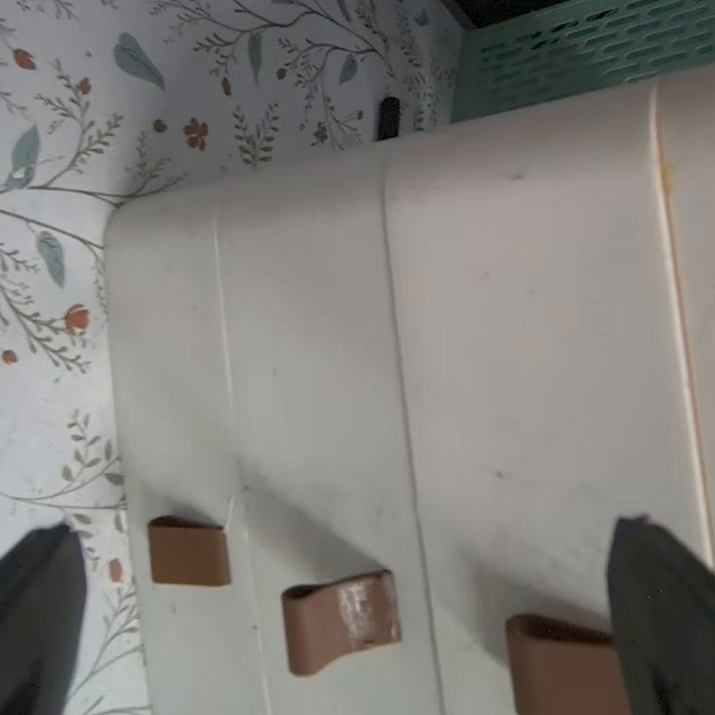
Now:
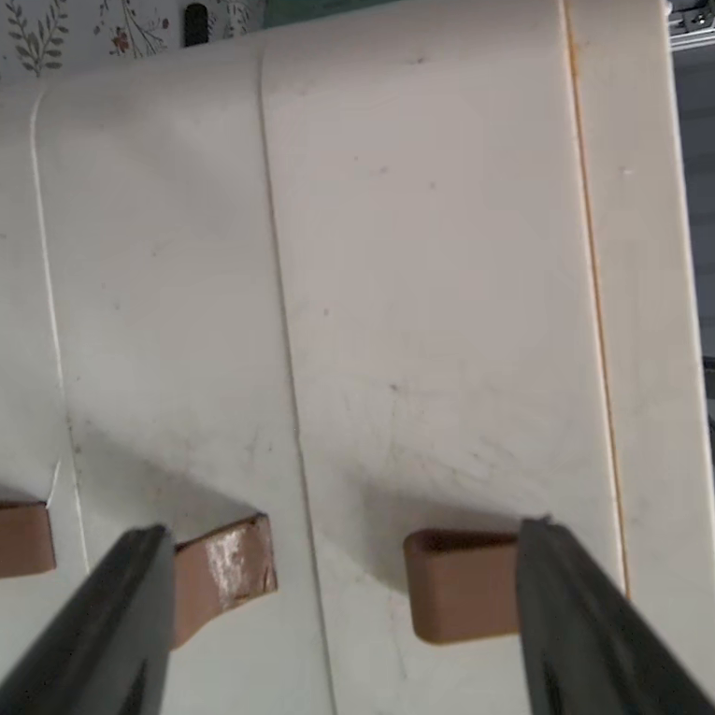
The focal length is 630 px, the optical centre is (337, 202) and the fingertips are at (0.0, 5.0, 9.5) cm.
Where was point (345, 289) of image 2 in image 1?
[463, 378]
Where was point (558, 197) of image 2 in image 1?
[650, 313]
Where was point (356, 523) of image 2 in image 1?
[467, 596]
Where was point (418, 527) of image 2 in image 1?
[522, 610]
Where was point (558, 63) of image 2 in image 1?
[648, 181]
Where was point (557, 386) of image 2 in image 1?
[656, 492]
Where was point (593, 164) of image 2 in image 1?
[687, 281]
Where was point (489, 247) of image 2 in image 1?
[589, 354]
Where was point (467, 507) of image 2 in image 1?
[567, 600]
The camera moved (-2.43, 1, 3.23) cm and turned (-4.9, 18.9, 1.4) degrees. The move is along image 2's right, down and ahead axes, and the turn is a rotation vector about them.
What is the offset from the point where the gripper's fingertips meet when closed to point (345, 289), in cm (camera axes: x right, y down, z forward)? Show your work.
In image 1: (463, 378)
Lens distortion: small
Corrected for the turn = (463, 378) rotated by (4.9, -18.9, -1.4) degrees = (256, 319)
Shift in x = 256 - 345 = -89 px
Pixels from centre = 256 - 337 = -81 px
Depth = (focal length * move right - pixels from centre * move ahead) / shift = (630 * (-2.43) - (-81) * 3.23) / (-89) = (-1530.9 - (-261.63)) / (-89) = -1269.27 / (-89) = 14.3 cm
Right of the camera ≈ 0.2 cm
Down from the camera ≈ 1.8 cm
Offset = (right, down, depth) - fingertips = (0.2, 1.8, 14.3) - (0.0, 5.0, 9.5) = (0.2, -3.2, 4.8) cm
Between the fingers? no
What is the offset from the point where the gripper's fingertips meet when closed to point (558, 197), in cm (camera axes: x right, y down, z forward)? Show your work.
In image 1: (650, 313)
Lens distortion: small
Corrected for the turn = (650, 313) rotated by (4.9, -18.9, -1.4) degrees = (420, 245)
Shift in x = 420 - 558 = -138 px
Pixels from centre = 420 - 337 = 83 px
Depth = (focal length * move right - pixels from centre * move ahead) / shift = (630 * (-2.43) - 83 * 3.23) / (-138) = (-1530.9 - 268.09) / (-138) = -1798.99 / (-138) = 13.0 cm
Right of the camera = (x - centre x) * depth / focal length = (558 - 337) * 13.0 / 630 = 4.6 cm
Down from the camera = (y - centre y) * depth / focal length = (197 - 202) * 13.0 / 630 = -0.1 cm
Offset = (right, down, depth) - fingertips = (4.6, -0.1, 13.0) - (0.0, 5.0, 9.5) = (4.6, -5.1, 3.5) cm
Between the fingers? no
